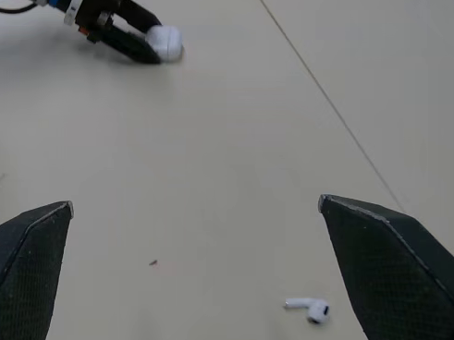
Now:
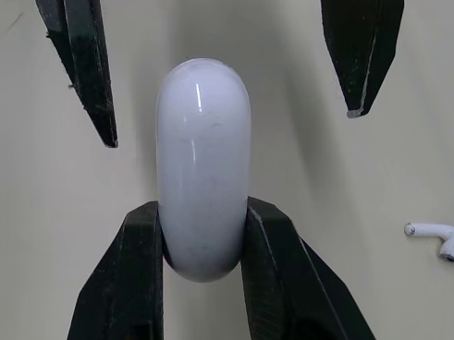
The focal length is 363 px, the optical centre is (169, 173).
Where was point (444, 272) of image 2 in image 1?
[313, 331]
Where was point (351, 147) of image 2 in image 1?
[239, 250]
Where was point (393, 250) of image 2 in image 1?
[276, 319]
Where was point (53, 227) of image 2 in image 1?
hidden
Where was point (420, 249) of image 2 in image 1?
[294, 317]
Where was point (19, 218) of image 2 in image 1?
out of view
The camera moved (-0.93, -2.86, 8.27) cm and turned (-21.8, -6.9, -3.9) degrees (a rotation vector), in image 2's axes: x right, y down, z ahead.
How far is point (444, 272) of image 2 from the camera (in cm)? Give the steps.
In image 1: (313, 331)
Lens distortion: too large to triangulate
Depth ≈ 17.3 cm
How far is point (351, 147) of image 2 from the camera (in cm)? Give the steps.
In image 1: (239, 250)
Lens distortion: small
Without the rotation = (239, 250) rotated by (21.8, 6.9, 3.9) degrees = (284, 117)
Shift in x = 284 - 351 = -67 px
Pixels from centre = 284 - 169 = 115 px
Depth = (focal length * move right - pixels from centre * move ahead) / shift = (363 * (-0.93) - 115 * 8.27) / (-67) = (-337.59 - 951.05) / (-67) = -1288.64 / (-67) = 19.2 cm
